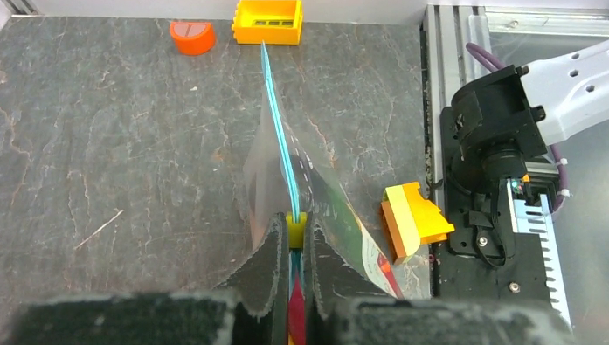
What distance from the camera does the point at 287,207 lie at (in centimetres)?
14.6

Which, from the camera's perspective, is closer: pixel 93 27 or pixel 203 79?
pixel 203 79

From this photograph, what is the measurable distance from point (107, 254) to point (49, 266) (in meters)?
0.07

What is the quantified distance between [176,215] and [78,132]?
207 millimetres

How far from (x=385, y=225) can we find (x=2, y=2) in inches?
29.67

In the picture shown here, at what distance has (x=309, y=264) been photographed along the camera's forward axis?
9.5 centimetres

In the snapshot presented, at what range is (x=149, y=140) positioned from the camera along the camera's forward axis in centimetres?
51.1

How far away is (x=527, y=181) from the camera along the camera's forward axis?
0.45 metres

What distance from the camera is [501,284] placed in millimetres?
393

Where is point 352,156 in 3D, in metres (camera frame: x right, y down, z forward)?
(0.061, -0.020, 0.482)

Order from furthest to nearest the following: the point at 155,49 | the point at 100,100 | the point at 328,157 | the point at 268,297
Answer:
the point at 155,49
the point at 100,100
the point at 328,157
the point at 268,297

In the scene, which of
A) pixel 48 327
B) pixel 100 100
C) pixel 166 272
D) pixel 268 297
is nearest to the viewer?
pixel 48 327

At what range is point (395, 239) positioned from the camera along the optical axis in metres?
0.40

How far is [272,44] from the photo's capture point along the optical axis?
58.5cm

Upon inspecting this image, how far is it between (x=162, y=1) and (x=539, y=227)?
2.191ft

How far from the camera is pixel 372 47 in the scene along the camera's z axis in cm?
57.2

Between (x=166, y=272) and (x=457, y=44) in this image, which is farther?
(x=457, y=44)

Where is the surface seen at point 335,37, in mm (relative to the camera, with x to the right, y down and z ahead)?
(47, -210, 586)

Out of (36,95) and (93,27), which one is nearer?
(36,95)

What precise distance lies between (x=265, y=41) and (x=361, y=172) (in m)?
0.26

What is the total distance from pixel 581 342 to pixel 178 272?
0.42 meters

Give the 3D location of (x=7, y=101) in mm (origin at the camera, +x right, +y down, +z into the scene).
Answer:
(-446, -106, 560)

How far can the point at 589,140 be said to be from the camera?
1.549 ft
